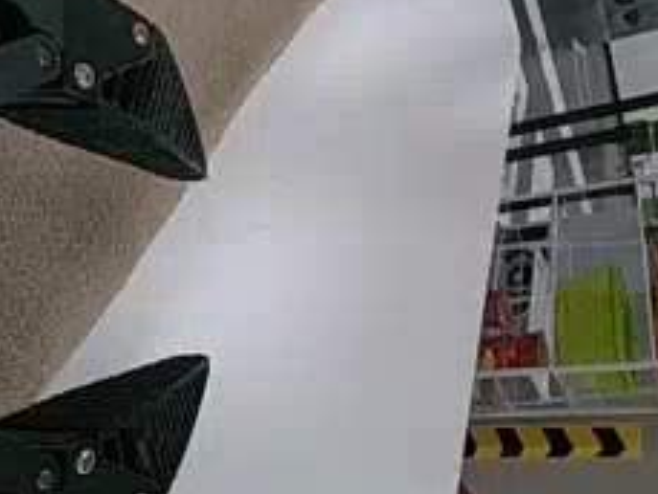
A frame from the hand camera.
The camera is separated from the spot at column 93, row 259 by 0.281 m.
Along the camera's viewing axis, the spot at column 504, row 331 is 1.912 m out.
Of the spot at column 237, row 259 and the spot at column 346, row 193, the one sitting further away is the spot at column 346, row 193.
